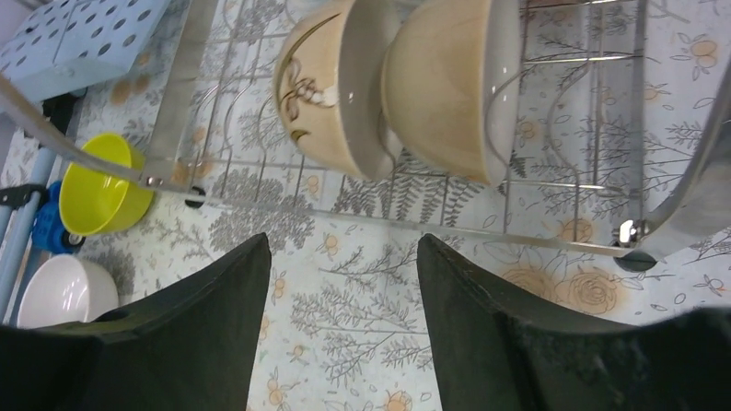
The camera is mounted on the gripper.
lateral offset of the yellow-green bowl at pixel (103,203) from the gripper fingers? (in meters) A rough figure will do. Best guess: 0.28 meters left.
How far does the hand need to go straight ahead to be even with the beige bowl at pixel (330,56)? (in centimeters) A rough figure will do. About 10 centimeters, forward only.
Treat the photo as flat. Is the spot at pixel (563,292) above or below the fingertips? The spot at pixel (563,292) appears below the fingertips in the photo.
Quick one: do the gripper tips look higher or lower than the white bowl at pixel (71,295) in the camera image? The gripper tips are higher in the camera image.
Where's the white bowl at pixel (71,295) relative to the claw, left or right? That's left.
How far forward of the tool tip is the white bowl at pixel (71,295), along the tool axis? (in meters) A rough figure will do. Approximately 0.11 meters.
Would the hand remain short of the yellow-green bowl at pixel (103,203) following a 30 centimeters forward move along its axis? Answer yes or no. No.
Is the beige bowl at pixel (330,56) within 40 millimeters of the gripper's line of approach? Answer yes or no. Yes.
